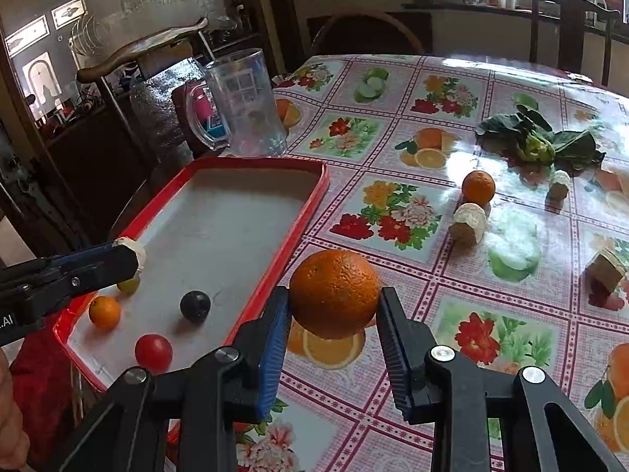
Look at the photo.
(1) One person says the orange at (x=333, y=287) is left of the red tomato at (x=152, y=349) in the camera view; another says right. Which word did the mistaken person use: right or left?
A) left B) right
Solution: A)
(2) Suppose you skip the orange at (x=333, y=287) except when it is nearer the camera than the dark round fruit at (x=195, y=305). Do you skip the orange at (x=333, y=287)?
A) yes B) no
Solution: B)
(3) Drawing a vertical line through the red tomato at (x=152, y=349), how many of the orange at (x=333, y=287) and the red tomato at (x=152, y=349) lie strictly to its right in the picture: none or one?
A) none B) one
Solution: B)
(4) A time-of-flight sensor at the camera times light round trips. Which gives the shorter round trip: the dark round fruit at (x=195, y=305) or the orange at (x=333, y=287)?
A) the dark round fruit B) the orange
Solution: B)
